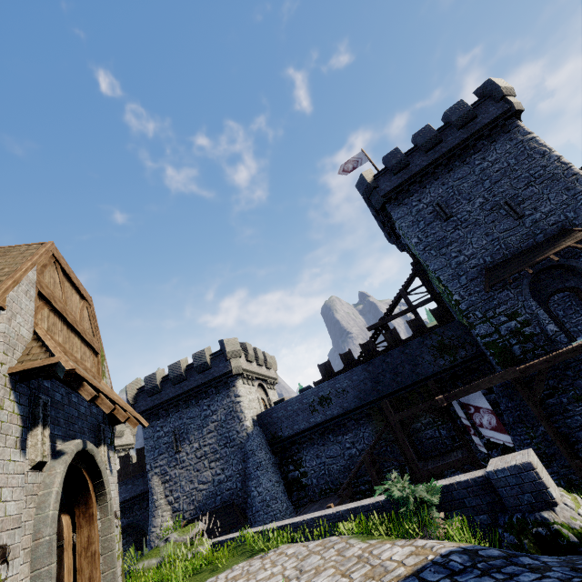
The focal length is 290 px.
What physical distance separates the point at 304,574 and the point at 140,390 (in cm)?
2545

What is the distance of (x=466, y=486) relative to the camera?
7230 mm

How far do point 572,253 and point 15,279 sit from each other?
24.0 metres

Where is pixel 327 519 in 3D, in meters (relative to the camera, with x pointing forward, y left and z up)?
(9.38, -1.19, -7.37)

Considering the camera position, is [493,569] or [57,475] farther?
[57,475]

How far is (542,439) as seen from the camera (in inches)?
563

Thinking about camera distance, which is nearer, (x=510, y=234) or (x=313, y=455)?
(x=510, y=234)

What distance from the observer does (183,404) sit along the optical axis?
25438 millimetres

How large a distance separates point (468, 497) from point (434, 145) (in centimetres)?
2204

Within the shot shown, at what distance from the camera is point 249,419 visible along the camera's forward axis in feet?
77.4

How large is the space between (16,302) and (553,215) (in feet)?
80.2

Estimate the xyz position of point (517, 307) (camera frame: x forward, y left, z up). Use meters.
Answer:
(17.11, -13.34, -0.99)

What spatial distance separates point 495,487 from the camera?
22.6ft

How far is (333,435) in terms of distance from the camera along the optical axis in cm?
2205

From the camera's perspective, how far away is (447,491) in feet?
24.5

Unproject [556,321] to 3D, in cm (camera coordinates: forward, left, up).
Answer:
(1659, -1517, -174)

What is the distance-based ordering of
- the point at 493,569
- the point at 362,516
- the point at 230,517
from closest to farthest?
the point at 493,569 < the point at 362,516 < the point at 230,517

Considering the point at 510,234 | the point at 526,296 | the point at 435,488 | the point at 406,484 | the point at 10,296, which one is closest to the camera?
the point at 10,296

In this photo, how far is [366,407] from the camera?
2133cm

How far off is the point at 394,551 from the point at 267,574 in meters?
3.12

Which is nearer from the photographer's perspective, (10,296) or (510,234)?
(10,296)

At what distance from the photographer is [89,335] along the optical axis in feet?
31.2

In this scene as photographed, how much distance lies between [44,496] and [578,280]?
79.6 feet
